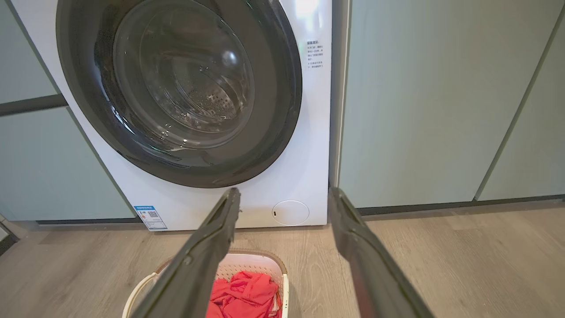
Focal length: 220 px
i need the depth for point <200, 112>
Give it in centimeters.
roughly 50.8 cm

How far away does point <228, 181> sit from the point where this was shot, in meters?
roughly 0.548 m

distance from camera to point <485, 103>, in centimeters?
roughly 48.6 cm

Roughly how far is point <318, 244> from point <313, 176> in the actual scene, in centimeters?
roughly 22.8 cm

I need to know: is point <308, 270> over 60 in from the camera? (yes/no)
no

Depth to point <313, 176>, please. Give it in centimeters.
roughly 57.5 cm

